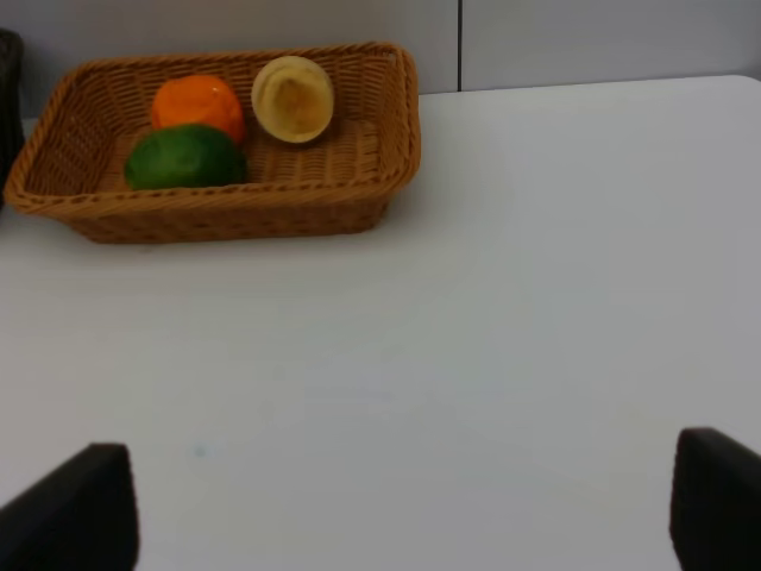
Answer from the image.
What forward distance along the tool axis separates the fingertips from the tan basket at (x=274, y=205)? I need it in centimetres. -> Roughly 36.5 cm.
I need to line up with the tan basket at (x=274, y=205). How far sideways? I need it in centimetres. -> 7.3 cm left, roughly.
